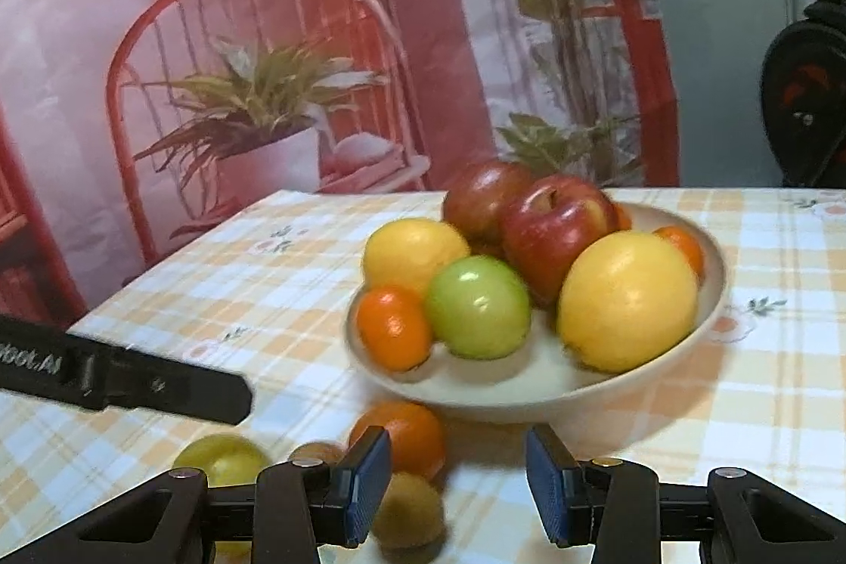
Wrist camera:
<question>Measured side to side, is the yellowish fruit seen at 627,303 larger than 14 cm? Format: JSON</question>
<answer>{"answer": false}</answer>
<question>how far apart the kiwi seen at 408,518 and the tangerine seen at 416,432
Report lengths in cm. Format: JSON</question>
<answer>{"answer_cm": 3.3}</answer>
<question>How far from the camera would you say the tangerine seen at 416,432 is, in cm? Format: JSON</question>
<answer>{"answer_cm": 19.8}</answer>
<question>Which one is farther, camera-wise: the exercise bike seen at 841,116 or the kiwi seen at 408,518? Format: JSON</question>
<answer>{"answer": "exercise bike"}</answer>
